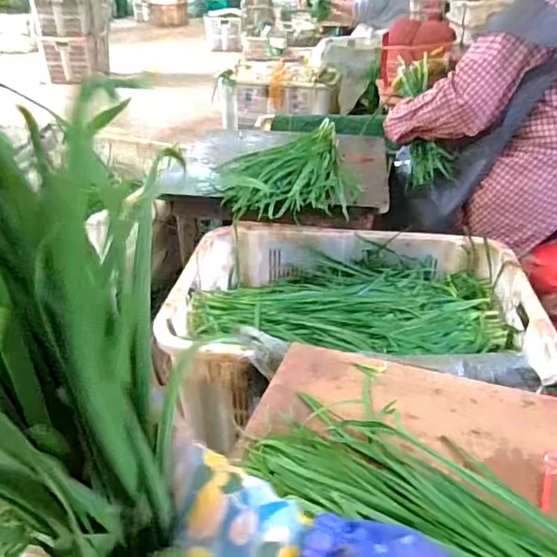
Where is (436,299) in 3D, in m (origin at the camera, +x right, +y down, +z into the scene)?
(0.305, 0.041, 1.017)

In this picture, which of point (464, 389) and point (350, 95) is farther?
point (350, 95)

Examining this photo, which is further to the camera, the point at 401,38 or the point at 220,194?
the point at 401,38

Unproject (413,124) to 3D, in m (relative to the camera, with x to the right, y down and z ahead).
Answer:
(0.308, -0.351, 1.201)

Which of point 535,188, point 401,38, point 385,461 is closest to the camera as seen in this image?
point 385,461

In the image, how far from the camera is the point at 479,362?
2.465ft

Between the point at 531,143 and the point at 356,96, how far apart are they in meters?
1.804

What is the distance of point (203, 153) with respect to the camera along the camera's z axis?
1.418 metres

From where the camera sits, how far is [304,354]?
2.477ft

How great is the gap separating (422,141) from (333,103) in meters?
1.612

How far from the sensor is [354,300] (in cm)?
100.8

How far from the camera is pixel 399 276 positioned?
1095 mm

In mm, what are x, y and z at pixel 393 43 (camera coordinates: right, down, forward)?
(464, -944, 2123)

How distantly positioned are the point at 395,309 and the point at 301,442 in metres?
0.431

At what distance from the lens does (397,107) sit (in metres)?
1.223

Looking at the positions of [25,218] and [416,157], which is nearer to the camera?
[25,218]

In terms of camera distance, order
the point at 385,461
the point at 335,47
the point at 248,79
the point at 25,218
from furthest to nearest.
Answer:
the point at 335,47 > the point at 248,79 > the point at 385,461 > the point at 25,218

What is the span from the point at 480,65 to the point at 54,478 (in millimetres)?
1094

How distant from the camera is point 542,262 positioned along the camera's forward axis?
1190 mm

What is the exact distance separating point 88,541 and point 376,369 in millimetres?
530

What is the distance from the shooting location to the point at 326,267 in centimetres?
118.1

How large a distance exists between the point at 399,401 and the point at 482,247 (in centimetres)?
55.0

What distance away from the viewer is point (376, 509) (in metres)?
0.508
